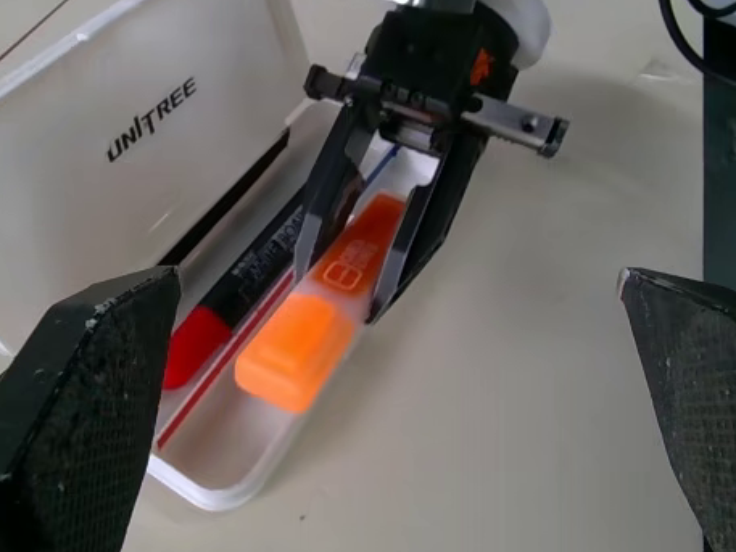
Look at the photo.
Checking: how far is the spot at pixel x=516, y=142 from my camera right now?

Estimated at 8.6 in.

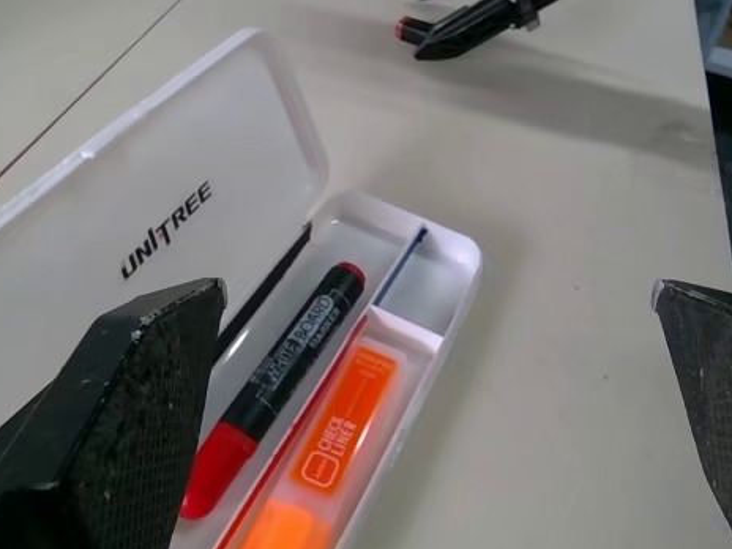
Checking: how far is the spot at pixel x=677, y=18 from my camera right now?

Estimated at 20.3 in.

